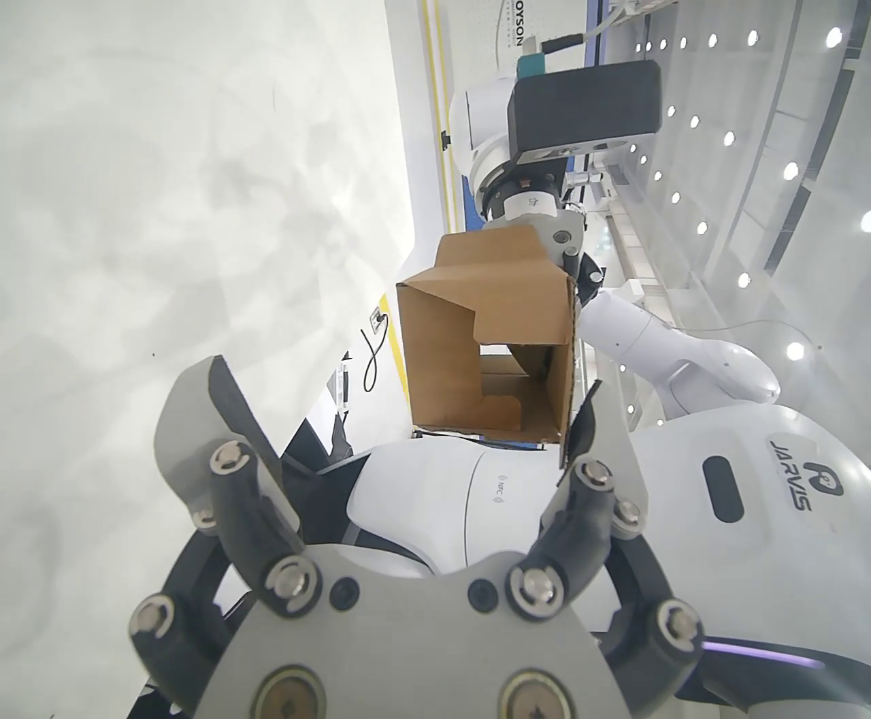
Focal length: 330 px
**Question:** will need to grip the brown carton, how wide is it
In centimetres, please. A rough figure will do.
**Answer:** 8

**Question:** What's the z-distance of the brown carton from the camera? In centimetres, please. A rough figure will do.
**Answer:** 17

